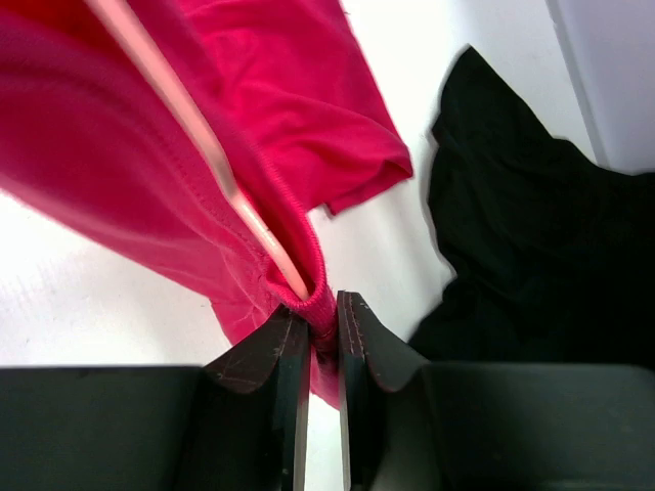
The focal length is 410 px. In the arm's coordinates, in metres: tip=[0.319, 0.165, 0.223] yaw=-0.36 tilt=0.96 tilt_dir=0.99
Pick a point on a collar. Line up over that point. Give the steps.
Collar: at (325, 312)
Where the gripper would land: (255, 283)
Error right in the image ~ -0.011 m (measured parallel to the ground, though from here the point appears right of the landing spot)
Error up in the image ~ 0.000 m
Image right, in the arm's axes = (cos(yaw), sin(yaw)) = (cos(-0.36), sin(-0.36)) = (0.936, -0.352)
Image up, in the arm's axes = (-sin(yaw), cos(yaw)) = (0.352, 0.936)
Move = error right * image right + error up * image up = -0.011 * (0.936, -0.352) + 0.000 * (0.352, 0.936) = (-0.010, 0.004) m
New position = tip + move = (0.319, 0.165) + (-0.010, 0.004) = (0.309, 0.169) m
Distance to move = sqrt((-0.010)**2 + 0.004**2) = 0.011 m
Lined up before moving (within 0.02 m)? 0.011 < 0.02, so yes
